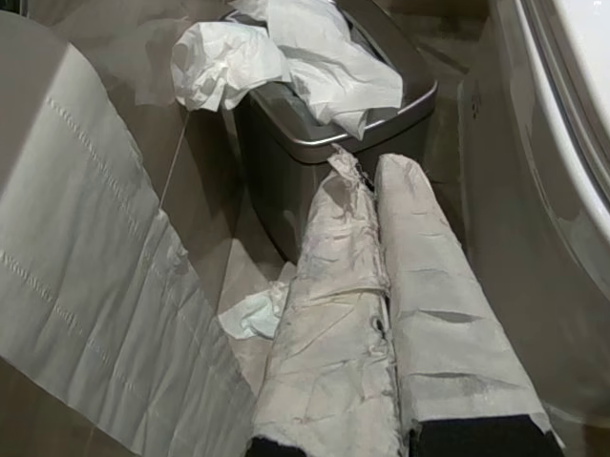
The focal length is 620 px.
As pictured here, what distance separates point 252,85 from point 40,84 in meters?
0.427

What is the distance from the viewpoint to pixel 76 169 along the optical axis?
214 millimetres

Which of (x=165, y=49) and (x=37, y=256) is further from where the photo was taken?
(x=165, y=49)

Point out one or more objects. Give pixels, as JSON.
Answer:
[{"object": "steel bin", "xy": [325, 140]}]

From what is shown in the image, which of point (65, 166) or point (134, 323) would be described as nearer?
point (65, 166)

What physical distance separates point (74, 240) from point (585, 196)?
31.6cm

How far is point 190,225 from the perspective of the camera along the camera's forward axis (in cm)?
67.7

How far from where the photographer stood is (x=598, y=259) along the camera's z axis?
0.392m

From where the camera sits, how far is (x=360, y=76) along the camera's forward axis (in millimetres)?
623

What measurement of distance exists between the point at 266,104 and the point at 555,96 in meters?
0.276

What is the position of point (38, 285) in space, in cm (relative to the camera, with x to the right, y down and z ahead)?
(-8.7, 1.9, 20.1)

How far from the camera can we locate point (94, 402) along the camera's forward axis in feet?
0.813

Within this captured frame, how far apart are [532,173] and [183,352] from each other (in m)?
0.289

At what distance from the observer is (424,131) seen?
2.093 ft

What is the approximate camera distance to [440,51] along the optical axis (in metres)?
1.060

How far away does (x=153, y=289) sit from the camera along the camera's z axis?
0.292 metres

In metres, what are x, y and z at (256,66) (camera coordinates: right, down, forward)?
(-0.050, -0.164, 0.621)

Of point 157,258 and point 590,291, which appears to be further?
point 590,291
